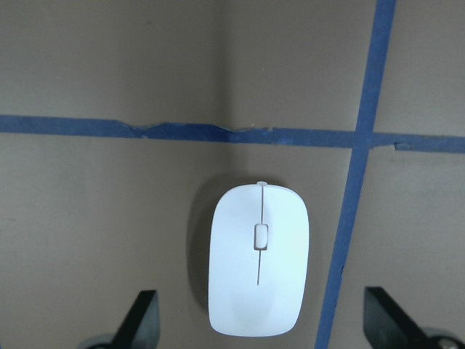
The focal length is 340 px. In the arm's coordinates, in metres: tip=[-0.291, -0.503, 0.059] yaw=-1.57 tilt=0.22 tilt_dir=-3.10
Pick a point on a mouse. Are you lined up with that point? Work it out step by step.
Mouse: at (260, 225)
Where the gripper would land: (255, 263)
Error right in the picture ≈ 0.003 m
Error up in the picture ≈ 0.023 m
Picture right, in the arm's axes = (cos(yaw), sin(yaw)) = (cos(-1.57), sin(-1.57)) = (0.001, -1.000)
Picture up, in the arm's axes = (-sin(yaw), cos(yaw)) = (1.000, 0.001)
Move = error right × picture right + error up × picture up = 0.003 × (0.001, -1.000) + 0.023 × (1.000, 0.001) = (0.023, -0.003) m
New position = tip + move = (-0.291, -0.503) + (0.023, -0.003) = (-0.268, -0.506) m
Distance to move = √(0.023² + (-0.003)²) = 0.023 m
Lined up (within 0.02 m)? 0.023 ≥ 0.02, so no
